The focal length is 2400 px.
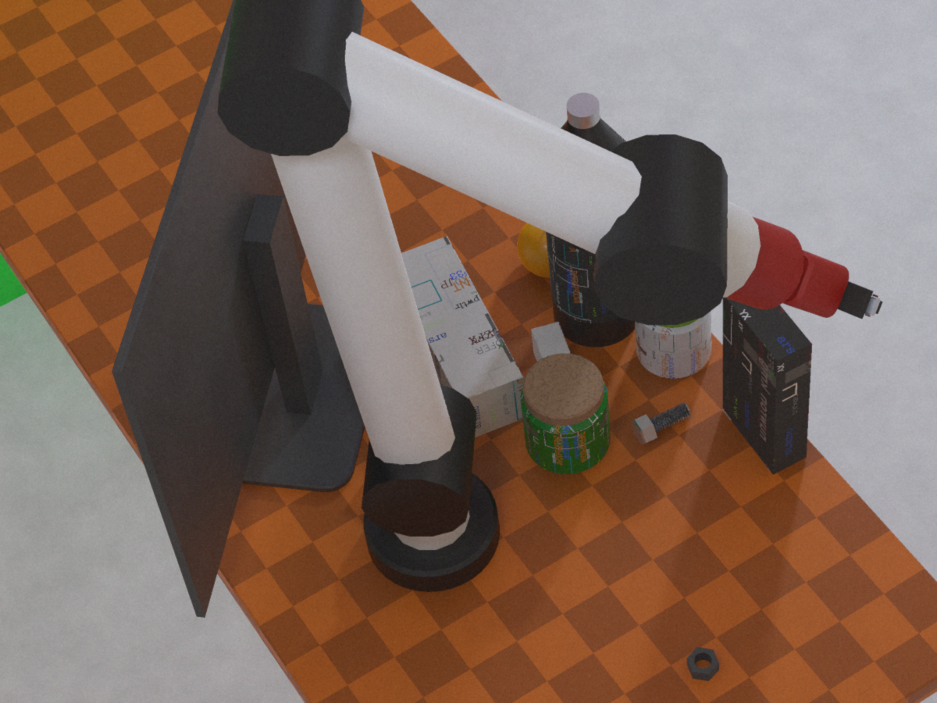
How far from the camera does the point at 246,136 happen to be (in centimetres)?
175.7

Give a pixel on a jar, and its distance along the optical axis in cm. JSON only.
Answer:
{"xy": [565, 414], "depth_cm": 224.0}

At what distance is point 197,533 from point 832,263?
2.028 feet

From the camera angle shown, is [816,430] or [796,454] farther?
[816,430]

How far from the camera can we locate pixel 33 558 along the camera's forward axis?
3381mm

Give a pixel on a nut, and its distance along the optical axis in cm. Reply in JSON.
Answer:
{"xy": [706, 656], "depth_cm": 217.6}

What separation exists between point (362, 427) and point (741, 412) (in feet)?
1.216

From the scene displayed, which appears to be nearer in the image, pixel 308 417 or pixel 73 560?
pixel 308 417

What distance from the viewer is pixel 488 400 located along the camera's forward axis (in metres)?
2.311

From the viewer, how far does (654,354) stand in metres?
2.342

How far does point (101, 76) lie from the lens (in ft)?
8.806

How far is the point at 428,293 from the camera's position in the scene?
7.790ft

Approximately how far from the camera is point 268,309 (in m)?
2.238

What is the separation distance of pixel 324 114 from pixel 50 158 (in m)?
0.954

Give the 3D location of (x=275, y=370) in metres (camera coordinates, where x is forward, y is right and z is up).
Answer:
(2.407, -0.194, -0.019)

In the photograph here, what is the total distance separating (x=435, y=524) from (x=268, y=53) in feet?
1.984

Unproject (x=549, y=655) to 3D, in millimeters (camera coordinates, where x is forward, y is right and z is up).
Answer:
(2199, 74, -279)

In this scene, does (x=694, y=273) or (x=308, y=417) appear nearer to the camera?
(x=694, y=273)

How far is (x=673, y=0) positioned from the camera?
3923 millimetres
